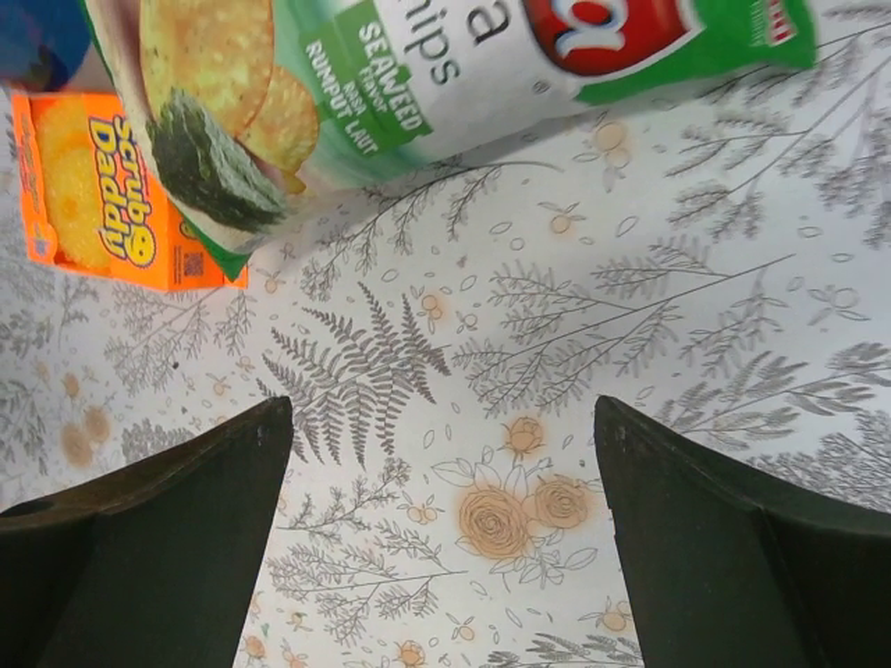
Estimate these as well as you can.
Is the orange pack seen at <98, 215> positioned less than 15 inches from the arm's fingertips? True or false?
True
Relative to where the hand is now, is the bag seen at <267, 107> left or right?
I'd say left.
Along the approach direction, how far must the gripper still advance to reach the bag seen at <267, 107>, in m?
Estimated 0.11 meters.
